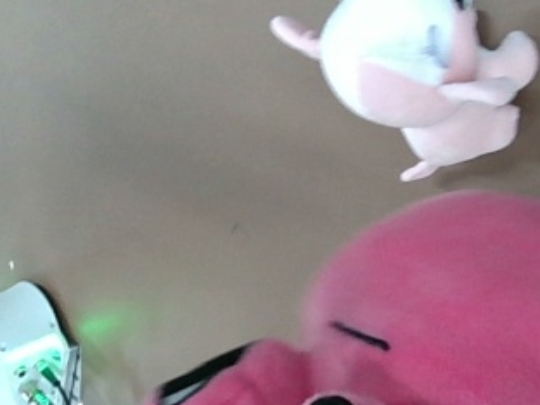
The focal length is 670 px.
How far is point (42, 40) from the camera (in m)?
0.893
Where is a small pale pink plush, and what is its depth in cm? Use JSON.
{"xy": [405, 64], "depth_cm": 40.8}
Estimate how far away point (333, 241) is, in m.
0.684
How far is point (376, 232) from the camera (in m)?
0.244
